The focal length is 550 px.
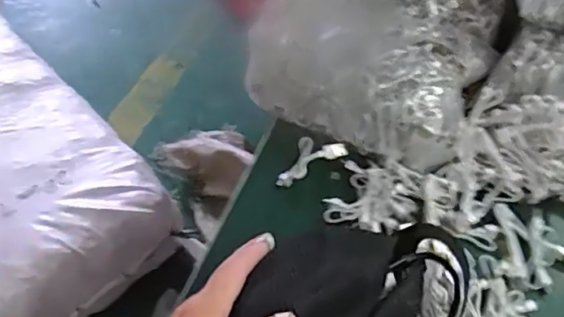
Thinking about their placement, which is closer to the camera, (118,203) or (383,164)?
(383,164)

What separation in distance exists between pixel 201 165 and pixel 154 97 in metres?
0.278

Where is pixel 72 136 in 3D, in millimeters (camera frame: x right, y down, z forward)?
(-434, -47, 1177)

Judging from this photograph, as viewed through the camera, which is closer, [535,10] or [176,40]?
[535,10]

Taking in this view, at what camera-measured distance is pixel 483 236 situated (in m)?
0.499

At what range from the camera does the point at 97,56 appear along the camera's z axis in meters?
1.662

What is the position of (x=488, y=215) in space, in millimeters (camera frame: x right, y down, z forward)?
(192, 53, 505)

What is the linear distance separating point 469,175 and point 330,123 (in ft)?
0.462

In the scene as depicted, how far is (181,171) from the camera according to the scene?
131.3 cm

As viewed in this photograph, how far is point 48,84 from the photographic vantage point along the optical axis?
4.130ft

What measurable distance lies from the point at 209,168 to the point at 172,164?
11.0 centimetres

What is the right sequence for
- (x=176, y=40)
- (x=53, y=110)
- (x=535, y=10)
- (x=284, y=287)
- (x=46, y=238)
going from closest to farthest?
1. (x=284, y=287)
2. (x=535, y=10)
3. (x=46, y=238)
4. (x=53, y=110)
5. (x=176, y=40)

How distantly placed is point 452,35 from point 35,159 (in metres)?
0.882

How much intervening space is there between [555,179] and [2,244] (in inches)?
36.22

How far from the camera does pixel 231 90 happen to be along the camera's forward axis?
1.574 m

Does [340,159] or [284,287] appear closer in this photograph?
[284,287]

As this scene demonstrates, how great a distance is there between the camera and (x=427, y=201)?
0.510 meters

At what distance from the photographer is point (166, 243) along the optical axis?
3.684ft

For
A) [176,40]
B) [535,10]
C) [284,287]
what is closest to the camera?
[284,287]

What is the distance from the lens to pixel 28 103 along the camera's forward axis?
1212 millimetres

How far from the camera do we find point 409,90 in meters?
0.495

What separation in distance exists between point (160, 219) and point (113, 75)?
72.0 centimetres

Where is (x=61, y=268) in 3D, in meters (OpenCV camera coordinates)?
(-0.398, 0.199, 1.024)
